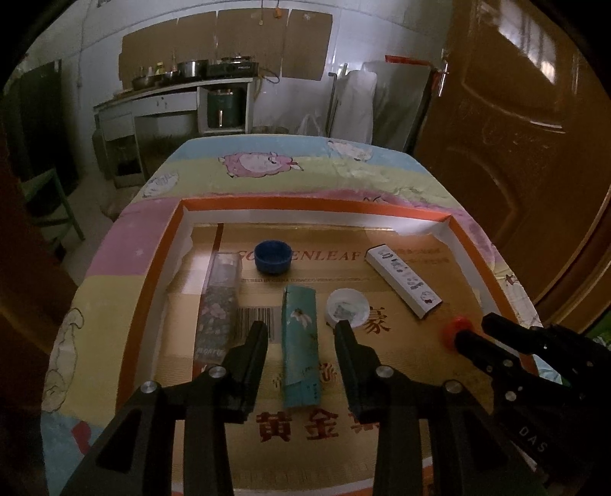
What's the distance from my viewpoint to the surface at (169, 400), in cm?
The depth is 6.4 cm.
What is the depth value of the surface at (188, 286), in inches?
6.6 in, roughly.
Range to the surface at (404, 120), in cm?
Roughly 102.6 cm.
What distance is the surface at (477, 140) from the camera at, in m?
0.520 m.
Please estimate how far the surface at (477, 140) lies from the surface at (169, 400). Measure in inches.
Around 35.1 in, point to point.
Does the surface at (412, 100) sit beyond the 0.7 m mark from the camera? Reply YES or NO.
YES
